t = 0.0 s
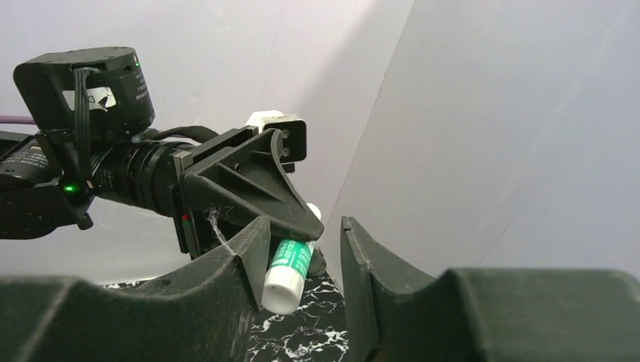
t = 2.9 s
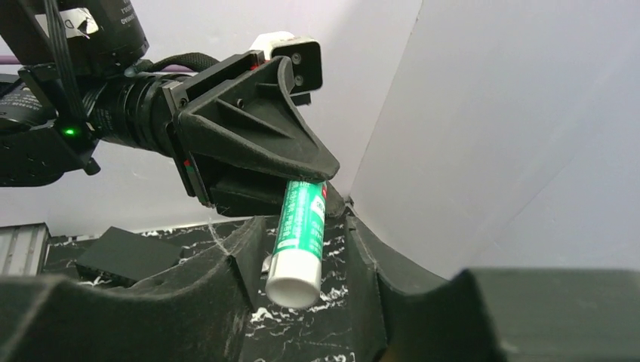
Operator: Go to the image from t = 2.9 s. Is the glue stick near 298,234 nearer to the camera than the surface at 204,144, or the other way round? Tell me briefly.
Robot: Should be the glue stick near 298,234.
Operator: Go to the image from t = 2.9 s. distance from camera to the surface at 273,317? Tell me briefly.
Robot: I'd say 63.4 cm.
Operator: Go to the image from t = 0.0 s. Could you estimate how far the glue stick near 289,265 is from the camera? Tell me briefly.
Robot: It's 15.8 cm away.
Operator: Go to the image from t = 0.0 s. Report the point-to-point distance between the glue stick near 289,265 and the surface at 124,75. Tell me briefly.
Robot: approx 17.4 cm
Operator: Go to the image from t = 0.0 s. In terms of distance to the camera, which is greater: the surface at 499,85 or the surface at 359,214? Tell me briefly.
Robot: The surface at 359,214 is farther.
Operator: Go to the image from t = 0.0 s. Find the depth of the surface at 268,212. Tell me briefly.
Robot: Somewhere near 18.8 cm.
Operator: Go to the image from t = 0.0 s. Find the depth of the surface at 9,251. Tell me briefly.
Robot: Estimated at 60.9 cm.
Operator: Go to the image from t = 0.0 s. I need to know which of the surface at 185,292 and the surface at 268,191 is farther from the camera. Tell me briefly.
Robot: It's the surface at 268,191.
